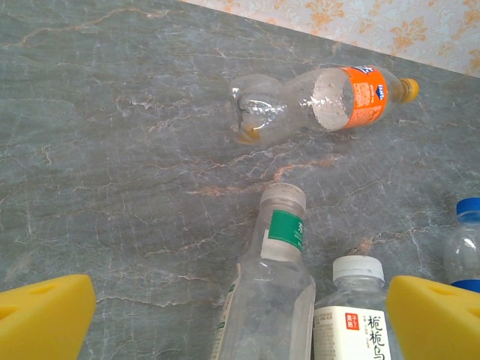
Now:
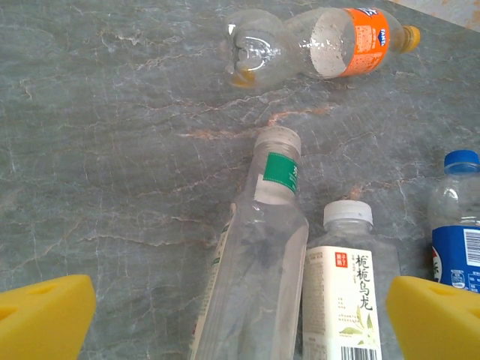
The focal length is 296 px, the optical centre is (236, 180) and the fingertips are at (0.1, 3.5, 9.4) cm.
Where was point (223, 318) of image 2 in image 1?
out of view
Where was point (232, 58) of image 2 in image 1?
[237, 118]
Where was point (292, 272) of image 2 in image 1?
[300, 336]
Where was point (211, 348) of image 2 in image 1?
out of view
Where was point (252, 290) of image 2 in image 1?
[261, 353]
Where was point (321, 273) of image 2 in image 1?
[331, 336]
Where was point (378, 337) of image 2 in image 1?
out of view
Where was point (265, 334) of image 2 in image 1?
out of view
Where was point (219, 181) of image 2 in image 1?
[226, 237]
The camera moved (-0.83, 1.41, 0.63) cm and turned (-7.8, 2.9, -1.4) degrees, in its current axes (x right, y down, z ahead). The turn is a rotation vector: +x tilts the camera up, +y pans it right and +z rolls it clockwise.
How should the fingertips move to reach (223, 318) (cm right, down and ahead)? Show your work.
Same point in image 1: out of view, so can't triangulate
Depth ≈ 17.0 cm
Right of the camera = (x - centre x) * depth / focal length = (223 - 236) * 17.0 / 296 = -0.7 cm
Down from the camera = (y - centre y) * depth / focal length = (318 - 180) * 17.0 / 296 = 7.9 cm
Offset = (right, down, depth) - fingertips = (-0.7, 7.9, 17.0) - (0.1, 3.5, 9.4) = (-0.8, 4.4, 7.6) cm
Would closing now pinch that exact spot? no
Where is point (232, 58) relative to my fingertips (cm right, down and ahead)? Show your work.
Same point in image 1: (237, 118)
Lens distortion: small, but the point shifts too little to triangulate reliably
Depth ≈ 27.6 cm
Right of the camera = (x - centre x) * depth / focal length = (232 - 236) * 27.6 / 296 = -0.4 cm
Down from the camera = (y - centre y) * depth / focal length = (58 - 180) * 27.6 / 296 = -11.4 cm
Offset = (right, down, depth) - fingertips = (-0.4, -11.4, 27.6) - (0.1, 3.5, 9.4) = (-0.5, -14.9, 18.2) cm
Would closing now pinch that exact spot? no
